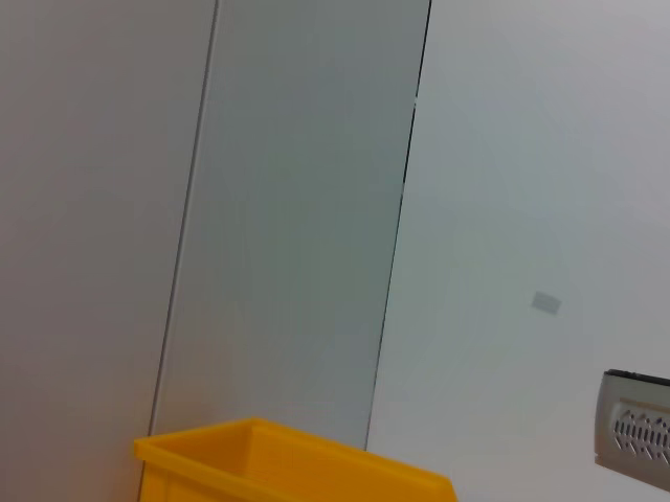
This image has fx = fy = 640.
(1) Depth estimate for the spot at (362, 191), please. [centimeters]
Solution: 74.1 cm.
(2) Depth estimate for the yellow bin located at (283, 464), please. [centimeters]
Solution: 52.9 cm.
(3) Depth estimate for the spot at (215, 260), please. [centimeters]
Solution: 52.7 cm.
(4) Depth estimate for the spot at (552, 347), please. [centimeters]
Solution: 74.3 cm.
